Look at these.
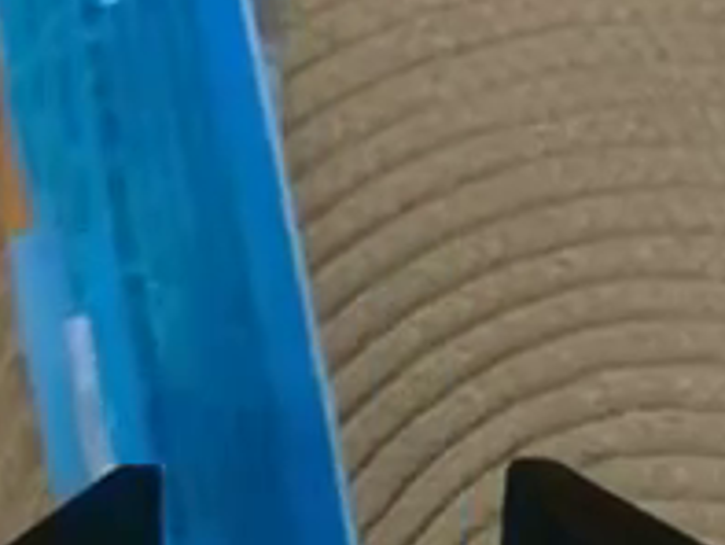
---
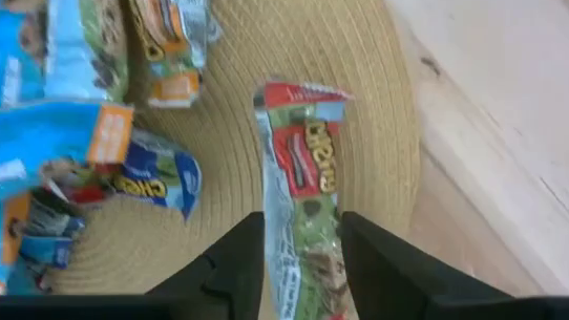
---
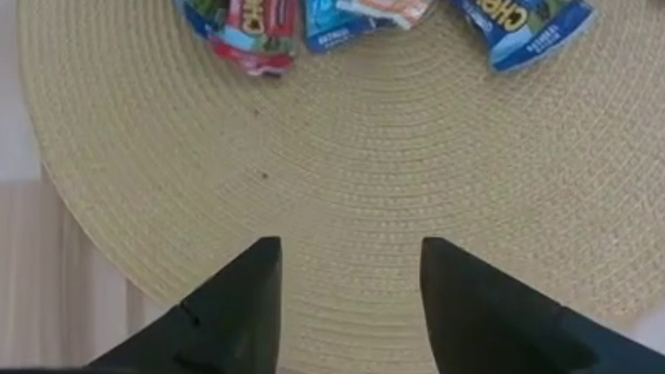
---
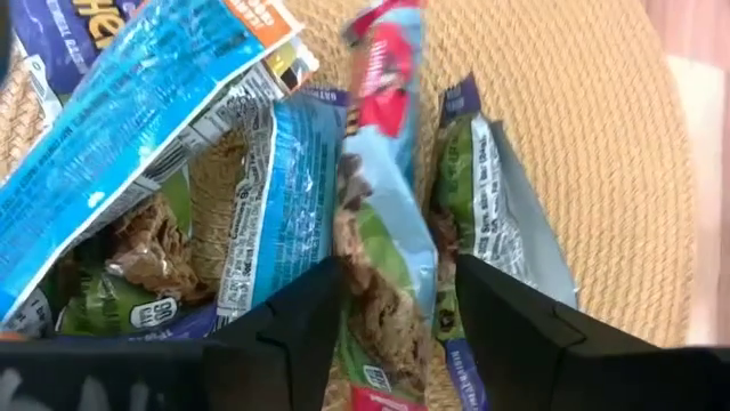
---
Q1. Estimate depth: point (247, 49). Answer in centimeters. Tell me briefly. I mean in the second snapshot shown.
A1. Close to 15.7 cm.

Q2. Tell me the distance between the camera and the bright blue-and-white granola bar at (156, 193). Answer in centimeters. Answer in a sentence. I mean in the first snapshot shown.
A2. That's 12.6 cm.

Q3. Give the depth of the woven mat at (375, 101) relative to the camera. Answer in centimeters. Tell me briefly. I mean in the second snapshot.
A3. Around 15.9 cm.

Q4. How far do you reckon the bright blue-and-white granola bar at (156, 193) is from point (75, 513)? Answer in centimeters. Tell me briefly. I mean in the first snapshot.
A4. Estimated: 4.5 cm.

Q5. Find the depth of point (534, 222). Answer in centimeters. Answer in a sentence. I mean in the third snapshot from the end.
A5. It's about 16.7 cm away.

